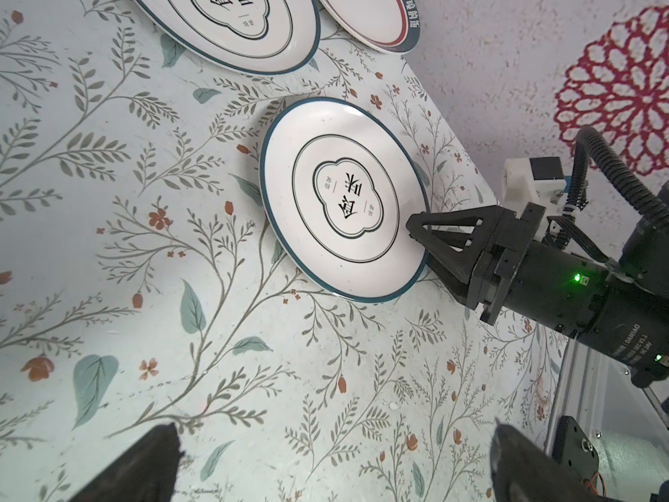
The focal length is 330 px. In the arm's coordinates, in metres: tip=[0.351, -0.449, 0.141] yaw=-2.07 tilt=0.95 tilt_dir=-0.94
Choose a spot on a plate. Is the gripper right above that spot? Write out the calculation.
Plate: pixel (343, 189)
Spot straight below the gripper: (216, 415)
Error right in the picture: about 0.090 m
Error up in the picture: about 0.173 m
Picture right, in the arm's axes = (cos(yaw), sin(yaw)) = (cos(-2.07), sin(-2.07)) = (-0.479, -0.878)
Picture up, in the arm's axes = (-sin(yaw), cos(yaw)) = (0.878, -0.479)
Move = error right * picture right + error up * picture up = 0.090 * (-0.479, -0.878) + 0.173 * (0.878, -0.479) = (0.109, -0.162) m
Target = tip + move = (0.351, -0.449) + (0.109, -0.162) = (0.460, -0.611) m
Length of the move = sqrt(0.109^2 + (-0.162)^2) = 0.195 m
Lined up (within 0.02 m)? 0.195 >= 0.02, so no
